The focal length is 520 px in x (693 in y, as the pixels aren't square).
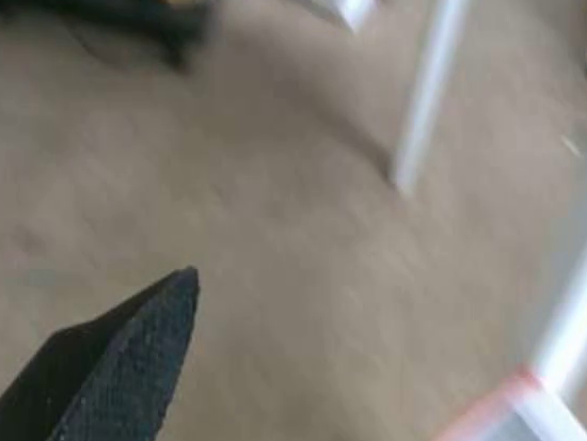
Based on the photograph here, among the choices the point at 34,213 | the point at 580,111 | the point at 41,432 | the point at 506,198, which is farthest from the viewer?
the point at 580,111

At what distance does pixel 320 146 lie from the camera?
0.935m

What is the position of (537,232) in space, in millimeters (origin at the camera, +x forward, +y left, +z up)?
(878, -434, -15)

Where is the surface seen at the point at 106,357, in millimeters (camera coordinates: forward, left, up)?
(85, 29, -16)

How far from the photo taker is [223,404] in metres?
0.592

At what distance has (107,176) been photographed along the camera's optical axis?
809 mm

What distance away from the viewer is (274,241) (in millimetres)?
771

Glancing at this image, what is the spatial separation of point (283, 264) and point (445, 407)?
0.885 ft

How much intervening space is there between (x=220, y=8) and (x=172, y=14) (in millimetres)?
210

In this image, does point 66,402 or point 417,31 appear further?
point 417,31

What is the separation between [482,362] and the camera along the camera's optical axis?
26.52 inches

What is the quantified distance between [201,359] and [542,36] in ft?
4.227

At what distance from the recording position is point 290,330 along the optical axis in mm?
671

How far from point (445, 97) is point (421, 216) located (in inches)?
13.77

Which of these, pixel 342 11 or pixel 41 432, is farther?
pixel 342 11

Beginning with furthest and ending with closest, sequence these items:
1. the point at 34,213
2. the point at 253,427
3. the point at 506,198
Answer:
the point at 506,198
the point at 34,213
the point at 253,427

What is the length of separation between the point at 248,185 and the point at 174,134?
14.9cm

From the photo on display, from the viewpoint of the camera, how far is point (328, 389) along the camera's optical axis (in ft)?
2.035

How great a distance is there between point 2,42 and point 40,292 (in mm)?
457

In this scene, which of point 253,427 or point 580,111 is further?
point 580,111

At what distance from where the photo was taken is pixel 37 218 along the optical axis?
742 mm

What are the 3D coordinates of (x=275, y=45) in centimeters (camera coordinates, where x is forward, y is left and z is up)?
(112.8, 3.6, 27.5)

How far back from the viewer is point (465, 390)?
642 millimetres
